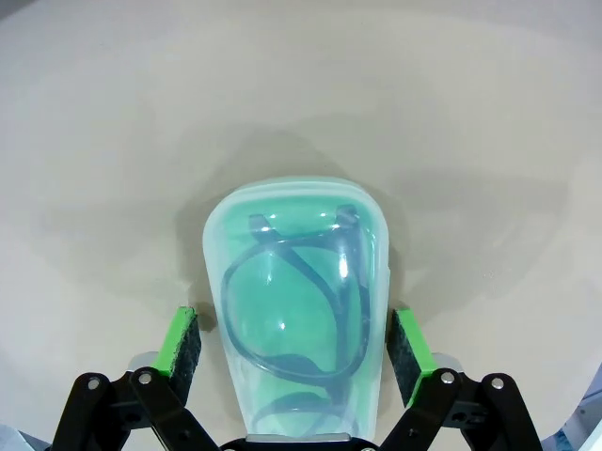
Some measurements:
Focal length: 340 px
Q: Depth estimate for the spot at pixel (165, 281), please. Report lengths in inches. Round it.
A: about 6 in
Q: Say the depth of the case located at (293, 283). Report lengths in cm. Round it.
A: about 12 cm
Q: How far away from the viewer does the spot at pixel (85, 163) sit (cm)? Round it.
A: about 12 cm
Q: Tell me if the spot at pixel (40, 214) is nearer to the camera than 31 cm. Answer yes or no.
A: yes
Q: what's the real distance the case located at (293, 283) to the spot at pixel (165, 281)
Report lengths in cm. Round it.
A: about 6 cm
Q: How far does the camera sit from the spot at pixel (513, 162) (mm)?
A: about 118 mm
